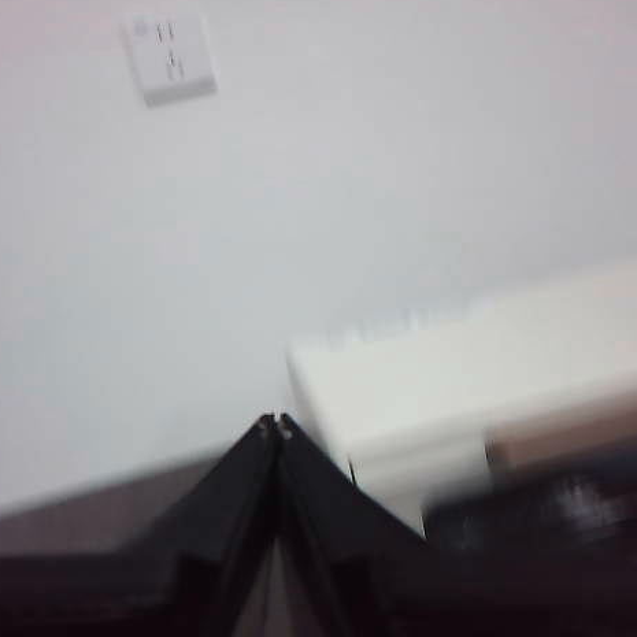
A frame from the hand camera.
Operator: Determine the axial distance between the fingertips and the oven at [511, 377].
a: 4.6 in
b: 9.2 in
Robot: b: 9.2 in
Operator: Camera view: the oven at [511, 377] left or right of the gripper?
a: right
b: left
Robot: a: right
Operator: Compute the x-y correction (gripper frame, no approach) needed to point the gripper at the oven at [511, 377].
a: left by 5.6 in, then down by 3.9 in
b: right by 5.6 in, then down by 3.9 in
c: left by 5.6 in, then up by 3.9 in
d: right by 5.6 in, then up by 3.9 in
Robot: b: right by 5.6 in, then down by 3.9 in
